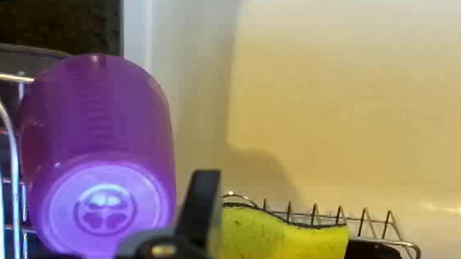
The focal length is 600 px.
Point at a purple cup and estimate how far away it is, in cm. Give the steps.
Position in the image: (96, 128)
Endpoints: (21, 166), (173, 150)
Size in pixels = √((173 − 21)² + (166 − 150)²) = 153 px
Physical size ≈ 6.4 cm
Distance = focal length × physical size ÷ size in pixels = 600 × 6.4 ÷ 153 = 25.1 cm
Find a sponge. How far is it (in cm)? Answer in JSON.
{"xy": [284, 253], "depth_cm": 47.5}
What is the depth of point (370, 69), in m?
0.594
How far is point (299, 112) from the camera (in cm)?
60.3
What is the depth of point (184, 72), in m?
0.561
